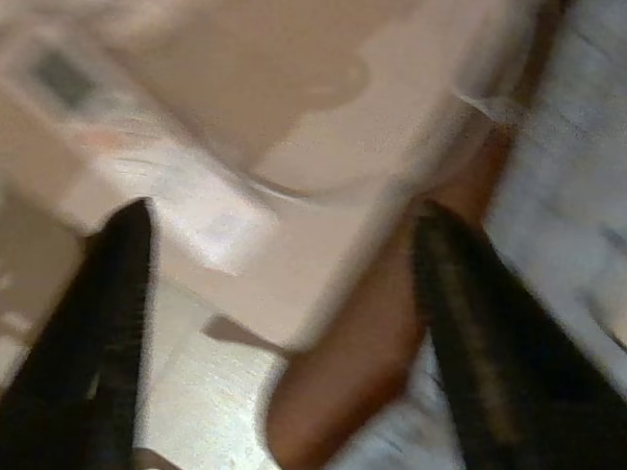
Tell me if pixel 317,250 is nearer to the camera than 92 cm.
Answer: Yes
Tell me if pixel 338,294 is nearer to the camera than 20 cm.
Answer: No
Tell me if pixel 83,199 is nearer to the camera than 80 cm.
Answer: Yes
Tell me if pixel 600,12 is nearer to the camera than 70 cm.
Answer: Yes
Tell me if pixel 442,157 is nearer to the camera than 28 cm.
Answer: No
